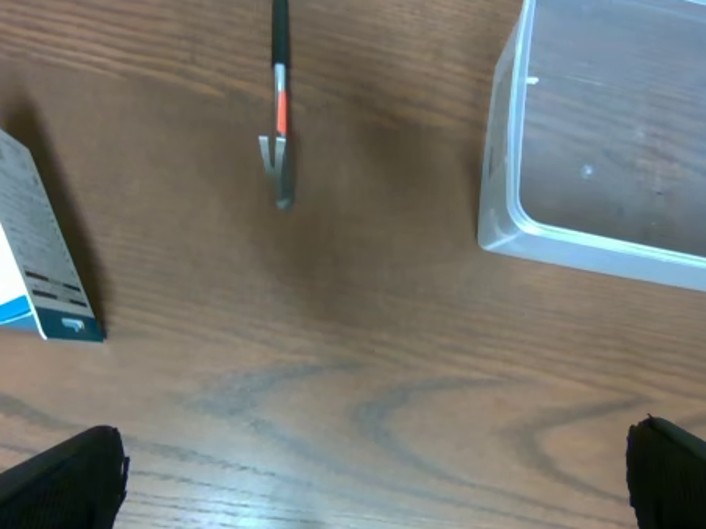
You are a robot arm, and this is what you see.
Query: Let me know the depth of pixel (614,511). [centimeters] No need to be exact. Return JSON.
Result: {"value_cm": 34}
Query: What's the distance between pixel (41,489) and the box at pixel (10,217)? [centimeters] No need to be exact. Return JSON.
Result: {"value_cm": 27}
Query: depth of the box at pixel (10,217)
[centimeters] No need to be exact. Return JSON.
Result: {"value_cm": 29}
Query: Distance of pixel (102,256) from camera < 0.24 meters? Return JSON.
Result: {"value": false}
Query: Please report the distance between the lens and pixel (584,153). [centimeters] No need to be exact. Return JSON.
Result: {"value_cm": 40}
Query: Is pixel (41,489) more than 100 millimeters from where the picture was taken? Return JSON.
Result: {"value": false}
